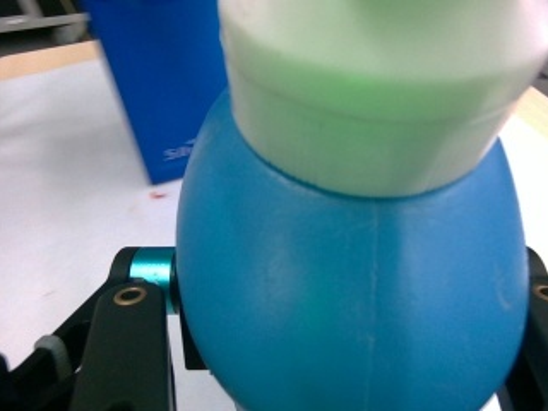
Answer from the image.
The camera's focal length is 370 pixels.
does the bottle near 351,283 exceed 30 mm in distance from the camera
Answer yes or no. yes
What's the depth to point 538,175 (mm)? roughly 321 mm
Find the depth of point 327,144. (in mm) roughly 58 mm
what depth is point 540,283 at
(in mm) roughly 82 mm
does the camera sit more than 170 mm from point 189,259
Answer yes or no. no
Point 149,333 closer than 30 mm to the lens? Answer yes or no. no
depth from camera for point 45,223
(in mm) roughly 277 mm
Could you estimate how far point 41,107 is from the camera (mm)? roughly 360 mm
